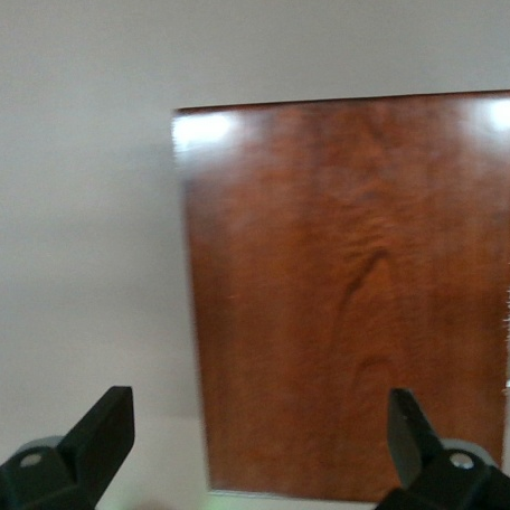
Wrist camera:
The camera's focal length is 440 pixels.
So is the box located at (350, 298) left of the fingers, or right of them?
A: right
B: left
A
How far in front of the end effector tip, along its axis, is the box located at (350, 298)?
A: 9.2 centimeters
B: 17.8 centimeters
B
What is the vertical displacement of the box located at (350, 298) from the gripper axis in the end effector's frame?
up by 0.6 centimeters
